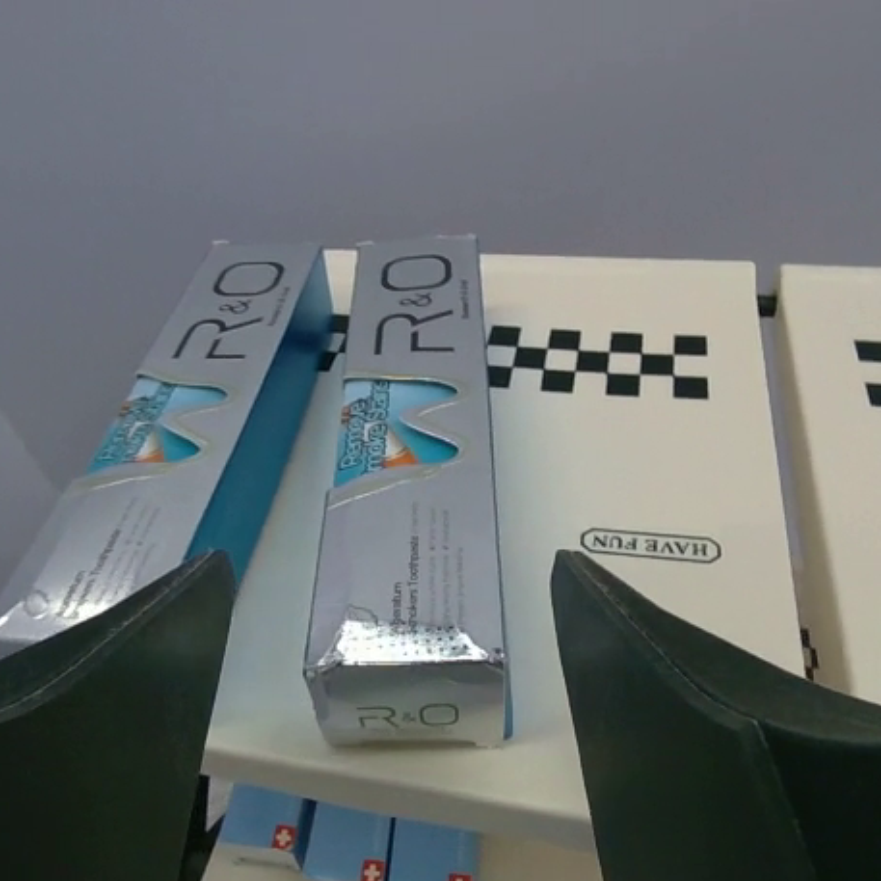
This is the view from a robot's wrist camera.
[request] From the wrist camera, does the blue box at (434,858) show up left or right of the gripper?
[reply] Right
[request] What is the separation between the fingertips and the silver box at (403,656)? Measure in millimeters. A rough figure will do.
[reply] 30 millimeters
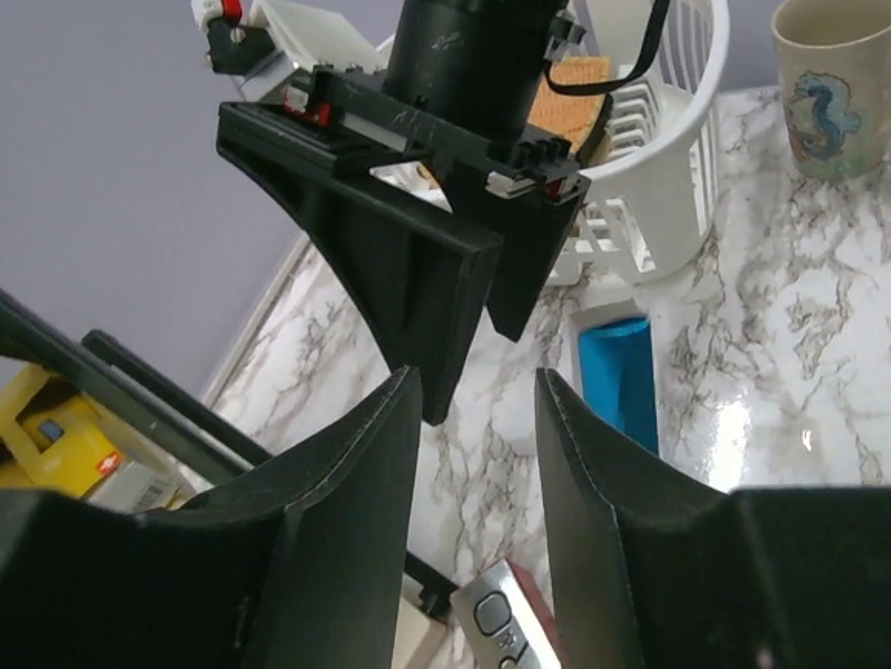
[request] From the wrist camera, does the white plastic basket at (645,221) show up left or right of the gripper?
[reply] Right
